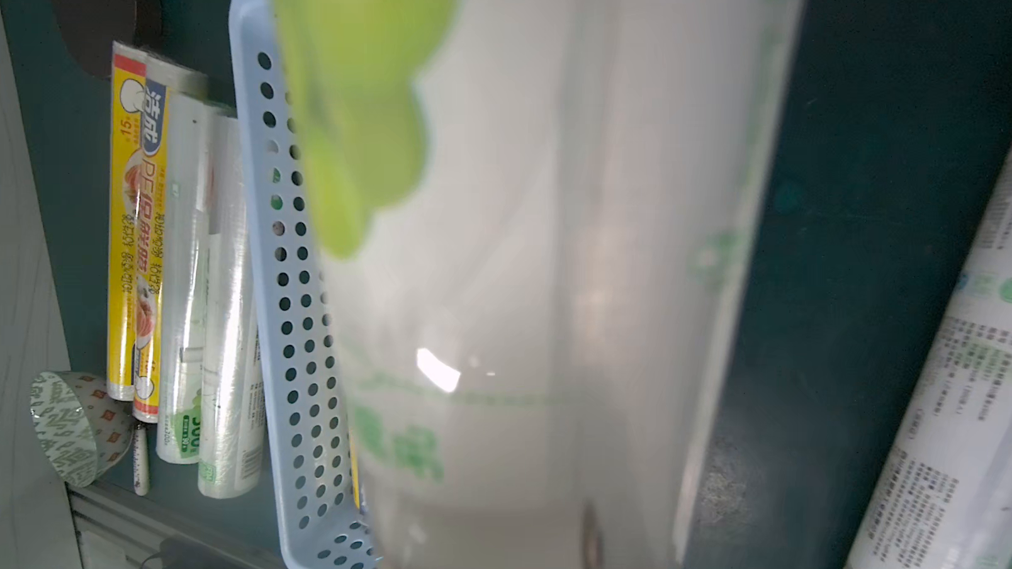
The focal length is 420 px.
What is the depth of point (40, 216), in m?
0.491
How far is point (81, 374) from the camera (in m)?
0.436
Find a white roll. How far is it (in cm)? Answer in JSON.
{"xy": [192, 118], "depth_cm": 30.9}
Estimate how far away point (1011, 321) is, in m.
0.163
